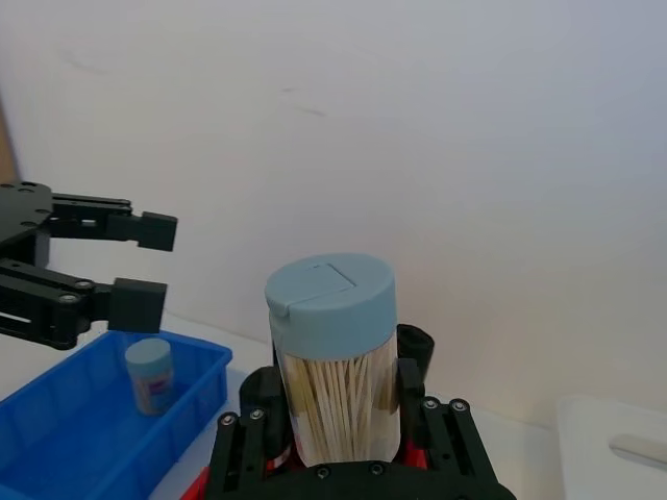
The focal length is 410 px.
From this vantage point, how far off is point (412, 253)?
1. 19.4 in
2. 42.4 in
1. 19.4 in
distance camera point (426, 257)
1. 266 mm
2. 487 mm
2. 487 mm
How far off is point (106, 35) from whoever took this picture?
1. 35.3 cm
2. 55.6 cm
2. 55.6 cm
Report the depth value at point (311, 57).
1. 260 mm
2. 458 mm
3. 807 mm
2. 458 mm
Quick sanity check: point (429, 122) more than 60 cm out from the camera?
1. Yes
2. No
2. No
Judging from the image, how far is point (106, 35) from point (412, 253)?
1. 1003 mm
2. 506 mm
2. 506 mm
